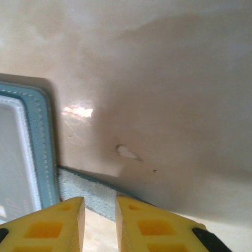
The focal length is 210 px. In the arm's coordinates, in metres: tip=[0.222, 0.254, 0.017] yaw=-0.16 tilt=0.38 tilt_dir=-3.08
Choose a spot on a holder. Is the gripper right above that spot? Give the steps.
Holder: at (44, 136)
Spot straight below the gripper: (105, 196)
Gap right in the image ≈ -0.025 m
Gap up in the image ≈ 0.031 m
Image right, in the arm's axes = (cos(yaw), sin(yaw)) = (cos(-0.16), sin(-0.16)) = (0.987, -0.159)
Image up, in the arm's axes = (-sin(yaw), cos(yaw)) = (0.159, 0.987)
Move = gap right * image right + gap up * image up = -0.025 * (0.987, -0.159) + 0.031 * (0.159, 0.987) = (-0.020, 0.035) m
Goal = tip + move = (0.222, 0.254) + (-0.020, 0.035) = (0.202, 0.289) m
Distance to move = sqrt((-0.020)^2 + 0.035^2) = 0.040 m
Lined up (within 0.02 m)? 0.040 >= 0.02, so no
